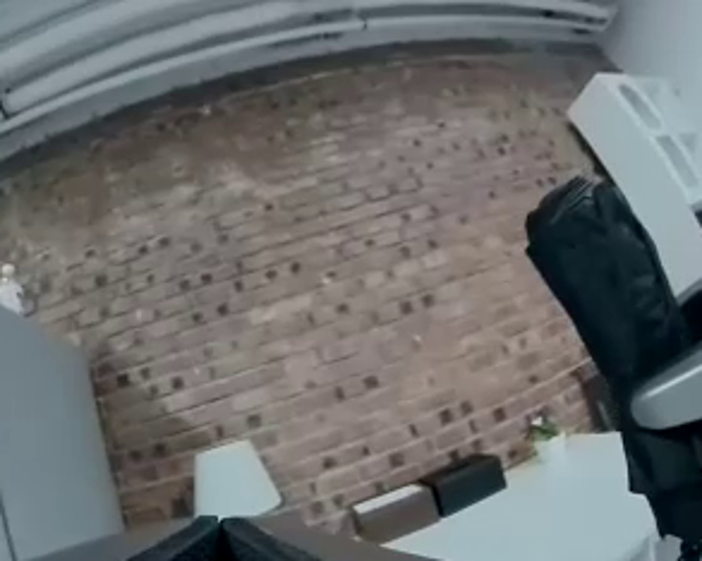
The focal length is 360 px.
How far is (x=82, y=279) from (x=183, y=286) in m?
0.35

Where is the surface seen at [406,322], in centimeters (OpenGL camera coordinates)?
(16.9, -12.5, -115.4)

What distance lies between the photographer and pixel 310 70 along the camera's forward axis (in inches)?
59.36

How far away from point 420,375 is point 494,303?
1.213 feet

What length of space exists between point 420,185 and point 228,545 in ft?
4.54

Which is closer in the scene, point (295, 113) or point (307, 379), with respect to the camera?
point (307, 379)

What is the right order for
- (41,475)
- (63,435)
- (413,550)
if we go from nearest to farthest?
(41,475) → (63,435) → (413,550)

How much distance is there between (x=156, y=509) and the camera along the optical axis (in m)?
0.76

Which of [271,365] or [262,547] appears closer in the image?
[262,547]

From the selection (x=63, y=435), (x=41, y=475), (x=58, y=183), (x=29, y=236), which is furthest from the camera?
(x=58, y=183)

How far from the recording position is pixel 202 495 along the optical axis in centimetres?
67.0

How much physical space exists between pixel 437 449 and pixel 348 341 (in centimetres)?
40.6

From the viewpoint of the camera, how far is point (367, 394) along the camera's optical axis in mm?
1039

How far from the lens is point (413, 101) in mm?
1546

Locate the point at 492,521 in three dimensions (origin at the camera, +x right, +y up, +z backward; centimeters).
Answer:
(35.7, -51.5, -75.0)

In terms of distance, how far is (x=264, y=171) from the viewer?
4.121ft

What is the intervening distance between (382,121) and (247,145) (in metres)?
0.53

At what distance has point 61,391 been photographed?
1.989ft

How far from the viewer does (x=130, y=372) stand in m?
0.89

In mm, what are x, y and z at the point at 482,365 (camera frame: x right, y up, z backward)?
(416, -250, -1162)

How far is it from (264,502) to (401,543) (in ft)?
1.15

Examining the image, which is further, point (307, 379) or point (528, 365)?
point (528, 365)

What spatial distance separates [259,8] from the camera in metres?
1.24
